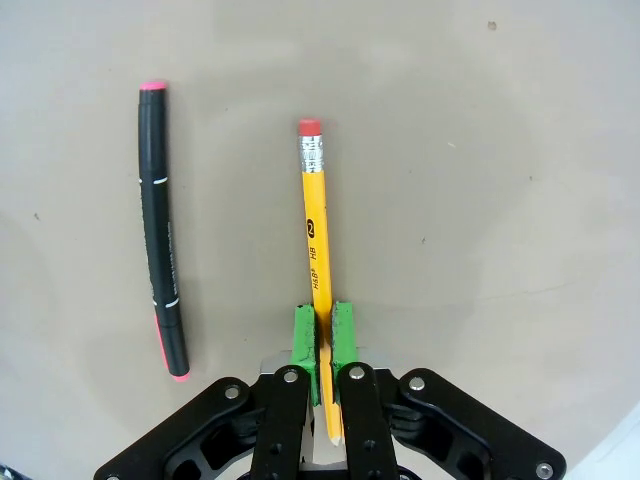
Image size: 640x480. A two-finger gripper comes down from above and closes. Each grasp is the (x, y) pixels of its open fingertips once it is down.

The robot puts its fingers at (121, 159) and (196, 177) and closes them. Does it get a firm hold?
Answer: Yes

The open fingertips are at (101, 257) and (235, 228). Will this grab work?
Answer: Yes

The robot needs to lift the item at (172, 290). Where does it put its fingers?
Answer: [[127, 256], [203, 263]]

